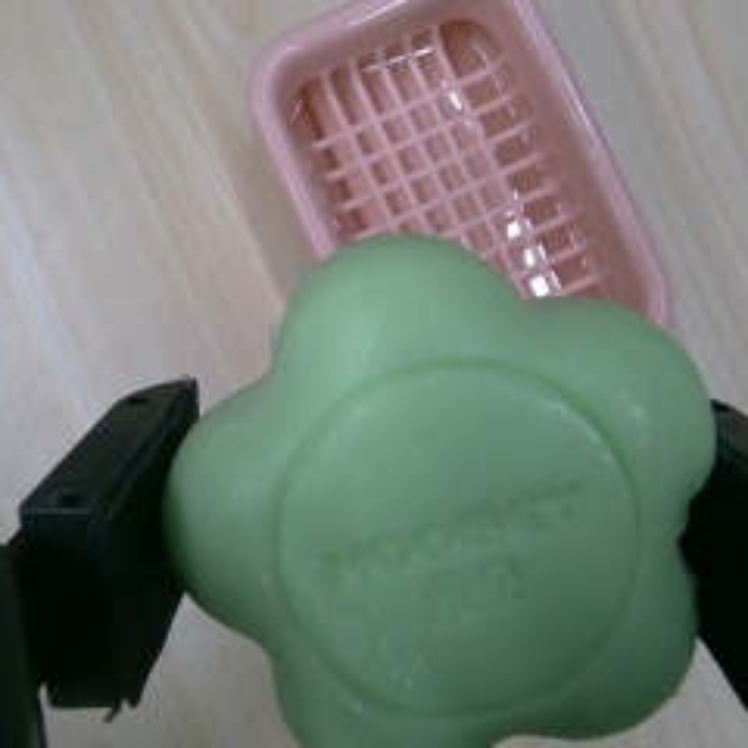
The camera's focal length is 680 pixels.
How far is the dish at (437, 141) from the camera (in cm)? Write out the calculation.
Actual size ≈ 9.9 cm
Edge pixels: (254, 94), (614, 165)
Size in the image = √((614 - 254)² + (165 - 94)²) = 367 px
Depth = focal length × actual size / size in the image = 680 × 9.9 / 367 = 18.3 cm
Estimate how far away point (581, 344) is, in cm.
6.9
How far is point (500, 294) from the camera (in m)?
0.069
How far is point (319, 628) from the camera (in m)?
0.067
